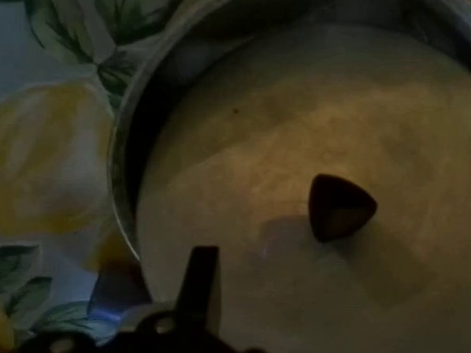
**0.3 inches: is the small dark knob @ (341, 203) wider than that? Write 1 for yes and 0 for no.**
1

**Give the 3D distance separating the lid @ (380, 308) and the small dark knob @ (341, 203). Answer in inches. A rough figure will do.**
2

